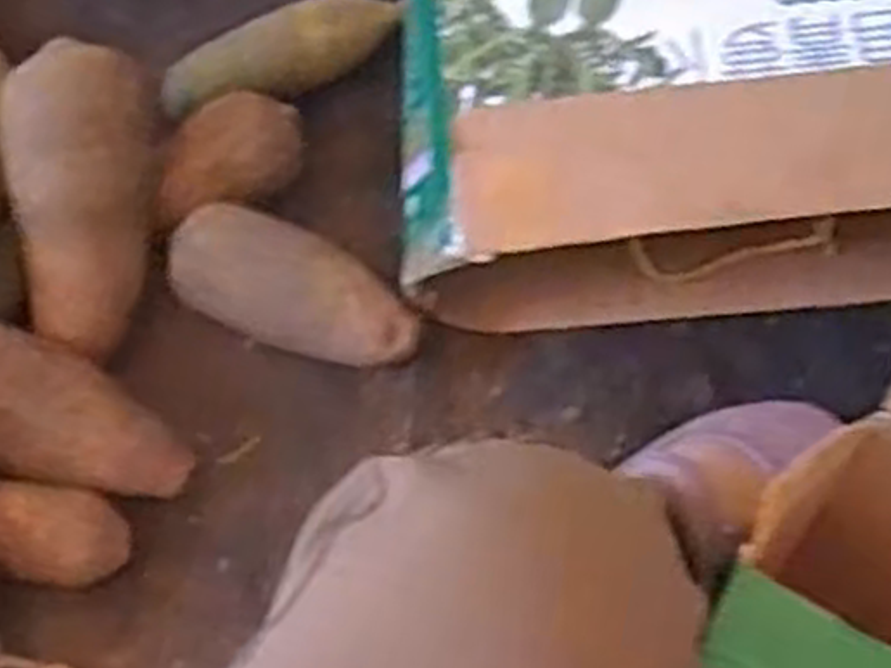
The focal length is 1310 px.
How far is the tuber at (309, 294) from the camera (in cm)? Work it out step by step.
Edges: (171, 237), (417, 346)
Physical size ≈ 16.7 cm
Size in pixels = √((417 − 171)² + (346 − 237)²) = 269 px
Depth = focal length × physical size ÷ size in pixels = 1310 × 16.7 ÷ 269 = 81.3 cm
